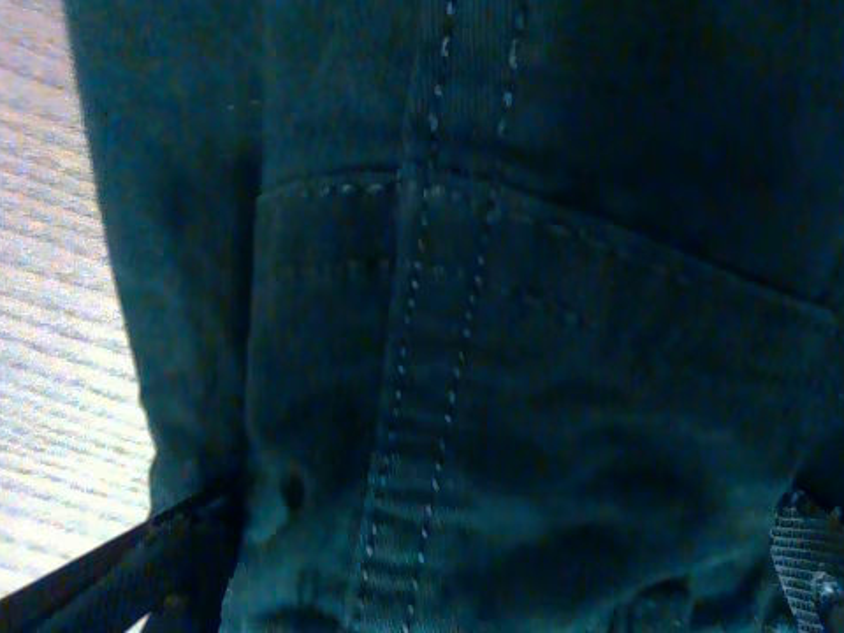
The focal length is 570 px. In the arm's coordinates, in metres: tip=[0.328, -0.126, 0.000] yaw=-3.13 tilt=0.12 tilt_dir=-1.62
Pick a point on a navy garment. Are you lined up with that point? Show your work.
Navy garment: at (584, 266)
Spot straight below the gripper: (499, 519)
Gap right in the image: about 0.012 m
Gap up in the image: about 0.043 m
Image right, in the arm's axes = (cos(yaw), sin(yaw)) = (cos(-3.13), sin(-3.13)) = (-1.000, -0.012)
Image up, in the arm's axes = (-sin(yaw), cos(yaw)) = (0.012, -1.000)
Move = gap right * image right + gap up * image up = 0.012 * (-1.000, -0.012) + 0.043 * (0.012, -1.000) = (-0.011, -0.043) m
Target = tip + move = (0.328, -0.126) + (-0.011, -0.043) = (0.317, -0.169) m
Length of the move = sqrt((-0.011)^2 + (-0.043)^2) = 0.044 m
Lined up (within 0.02 m)? 0.044 >= 0.02, so no
